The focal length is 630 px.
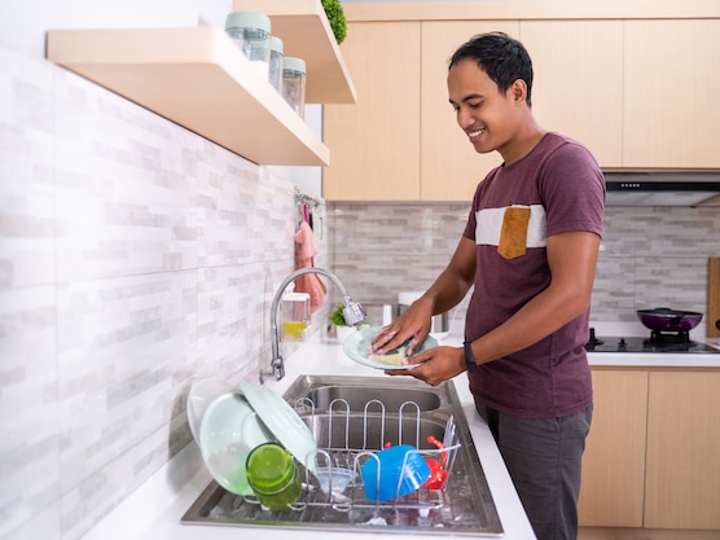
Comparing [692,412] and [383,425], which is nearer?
[383,425]

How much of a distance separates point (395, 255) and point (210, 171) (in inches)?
79.0

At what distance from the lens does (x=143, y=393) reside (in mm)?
938

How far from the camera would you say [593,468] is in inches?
102

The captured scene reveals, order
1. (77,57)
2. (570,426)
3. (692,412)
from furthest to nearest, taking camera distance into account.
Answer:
(692,412)
(570,426)
(77,57)

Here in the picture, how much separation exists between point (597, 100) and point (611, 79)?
0.34 feet

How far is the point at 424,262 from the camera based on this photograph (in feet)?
10.4

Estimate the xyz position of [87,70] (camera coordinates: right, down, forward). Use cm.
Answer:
(-32, -23, 73)

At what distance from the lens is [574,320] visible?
56.7 inches

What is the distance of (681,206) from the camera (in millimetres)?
3047

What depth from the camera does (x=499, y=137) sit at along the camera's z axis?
4.86 ft

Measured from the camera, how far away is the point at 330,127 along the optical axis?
2830 millimetres

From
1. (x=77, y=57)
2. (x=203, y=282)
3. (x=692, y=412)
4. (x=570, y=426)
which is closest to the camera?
(x=77, y=57)

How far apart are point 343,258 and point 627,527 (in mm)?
1722

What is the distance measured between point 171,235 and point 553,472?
0.97 metres

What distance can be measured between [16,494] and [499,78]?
1216mm

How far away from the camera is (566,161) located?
4.48 feet

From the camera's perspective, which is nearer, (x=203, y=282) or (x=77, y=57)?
(x=77, y=57)

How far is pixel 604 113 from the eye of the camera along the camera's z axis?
2.74m

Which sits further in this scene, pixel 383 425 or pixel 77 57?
pixel 383 425

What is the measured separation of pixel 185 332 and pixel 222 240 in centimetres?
27

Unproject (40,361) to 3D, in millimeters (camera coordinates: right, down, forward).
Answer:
(-348, 100, 682)

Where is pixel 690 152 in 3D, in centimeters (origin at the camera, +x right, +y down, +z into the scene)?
(141, -50, 272)
